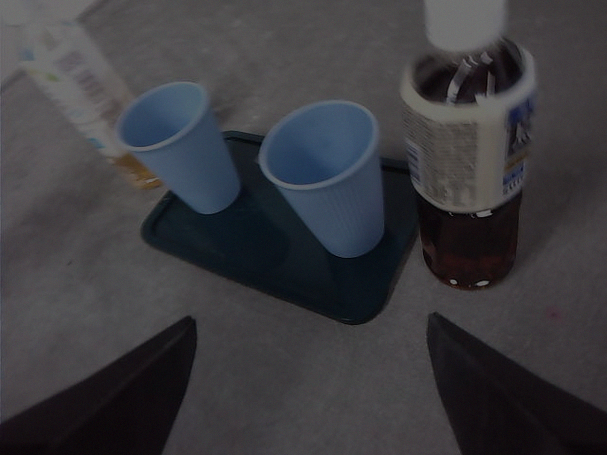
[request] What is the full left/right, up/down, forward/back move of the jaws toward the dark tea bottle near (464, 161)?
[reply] 74 mm to the right; 26 mm up; 103 mm forward.
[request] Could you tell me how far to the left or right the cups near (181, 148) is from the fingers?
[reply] 104 mm to the left.
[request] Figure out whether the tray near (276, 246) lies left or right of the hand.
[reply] Left.
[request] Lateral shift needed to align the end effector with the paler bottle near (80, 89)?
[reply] 199 mm to the left.
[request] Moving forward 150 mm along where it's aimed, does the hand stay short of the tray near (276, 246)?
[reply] Yes.
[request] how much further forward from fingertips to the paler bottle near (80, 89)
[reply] 283 mm.
